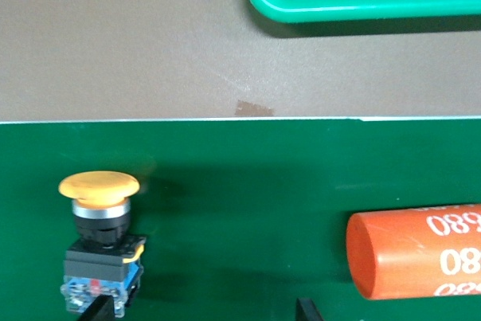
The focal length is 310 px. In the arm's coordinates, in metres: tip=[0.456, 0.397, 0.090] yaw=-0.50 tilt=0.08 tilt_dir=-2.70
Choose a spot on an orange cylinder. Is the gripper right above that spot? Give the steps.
Orange cylinder: pixel (412, 252)
Where the gripper would land: (212, 279)
Gap right in the image ≈ 0.102 m
Gap up in the image ≈ 0.031 m
Image right, in the arm's axes = (cos(yaw), sin(yaw)) = (cos(-0.50), sin(-0.50)) = (0.878, -0.479)
Image up, in the arm's axes = (-sin(yaw), cos(yaw)) = (0.479, 0.878)
Move = gap right × image right + gap up × image up = 0.102 × (0.878, -0.479) + 0.031 × (0.479, 0.878) = (0.104, -0.022) m
New position = tip + move = (0.456, 0.397) + (0.104, -0.022) = (0.560, 0.375) m
Distance to move = √(0.104² + (-0.022)²) = 0.106 m
Lined up (within 0.02 m)? 0.106 ≥ 0.02, so no
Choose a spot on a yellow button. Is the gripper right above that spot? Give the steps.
Yellow button: pixel (97, 190)
Where the gripper would land: (212, 279)
Gap right in the image ≈ -0.056 m
Gap up in the image ≈ 0.061 m
Image right, in the arm's axes = (cos(yaw), sin(yaw)) = (cos(-0.50), sin(-0.50)) = (0.878, -0.479)
Image up, in the arm's axes = (-sin(yaw), cos(yaw)) = (0.479, 0.878)
Move = gap right × image right + gap up × image up = -0.056 × (0.878, -0.479) + 0.061 × (0.479, 0.878) = (-0.020, 0.080) m
New position = tip + move = (0.456, 0.397) + (-0.020, 0.080) = (0.436, 0.477) m
Distance to move = √((-0.020)² + 0.080²) = 0.082 m
Lined up (within 0.02 m)? 0.082 ≥ 0.02, so no
